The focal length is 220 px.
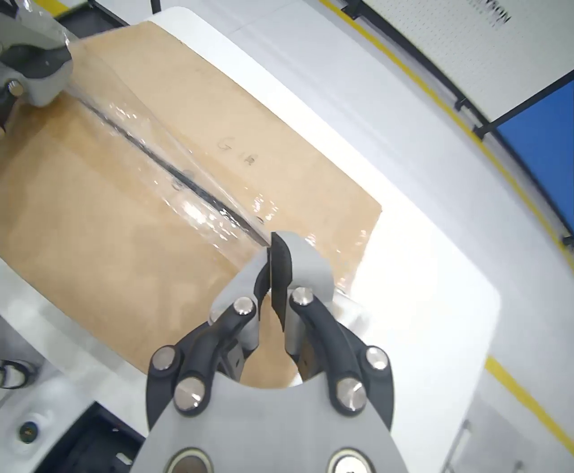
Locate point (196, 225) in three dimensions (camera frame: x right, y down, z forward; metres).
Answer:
(-0.061, -0.008, 0.159)

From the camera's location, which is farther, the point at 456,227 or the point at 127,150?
the point at 456,227

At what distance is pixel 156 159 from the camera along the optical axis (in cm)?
15.8

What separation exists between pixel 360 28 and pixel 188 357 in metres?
2.494

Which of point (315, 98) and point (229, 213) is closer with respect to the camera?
point (229, 213)

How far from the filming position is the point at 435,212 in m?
1.395

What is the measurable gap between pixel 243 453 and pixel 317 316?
42 mm

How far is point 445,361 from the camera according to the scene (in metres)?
0.401

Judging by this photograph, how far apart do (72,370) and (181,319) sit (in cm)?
21.7

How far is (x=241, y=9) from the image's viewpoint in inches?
52.57

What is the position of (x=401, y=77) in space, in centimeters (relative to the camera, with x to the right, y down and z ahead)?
(99.7, -129.8, 163.9)

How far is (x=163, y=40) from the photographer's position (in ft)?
0.655

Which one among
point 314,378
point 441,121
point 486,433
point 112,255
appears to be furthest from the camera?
point 441,121

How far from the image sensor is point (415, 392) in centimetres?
36.9

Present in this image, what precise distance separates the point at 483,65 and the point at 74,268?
2449 mm

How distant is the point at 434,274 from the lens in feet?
1.432

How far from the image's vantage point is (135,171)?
6.10 inches
